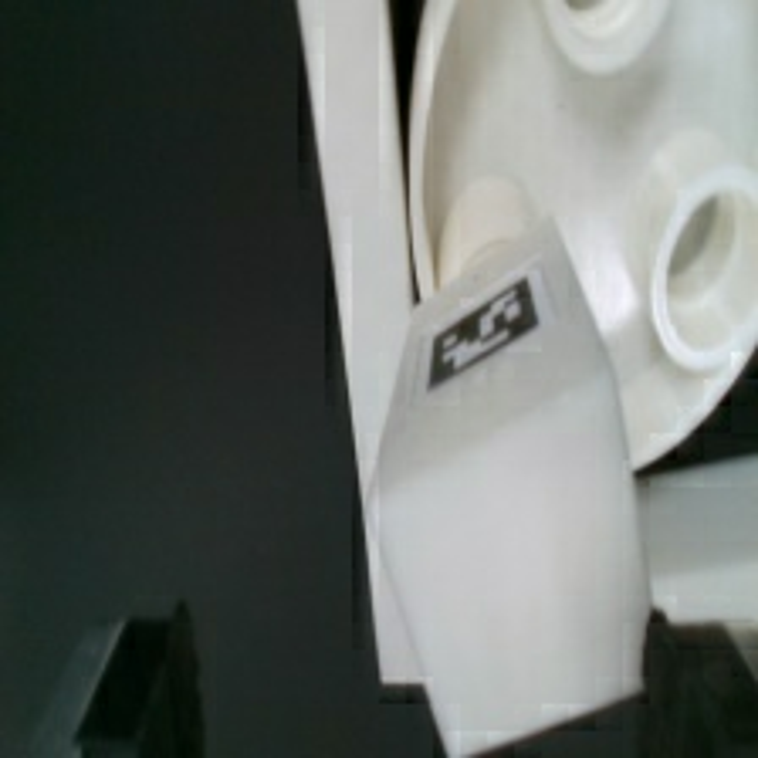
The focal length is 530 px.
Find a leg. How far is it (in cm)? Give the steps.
Position in the image: (509, 441)
Edges: (372, 526), (627, 456)
Apparent size = sqrt((627 - 372)^2 + (526 - 456)^2) = 264 px
True size ≈ 3.7 cm
Distance = focal length * true size / apparent size = 530 * 3.7 / 264 = 7.4 cm
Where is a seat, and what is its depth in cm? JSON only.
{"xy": [627, 137], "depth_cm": 15.5}
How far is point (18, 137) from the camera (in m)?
0.168
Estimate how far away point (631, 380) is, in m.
0.174
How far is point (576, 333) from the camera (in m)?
0.082
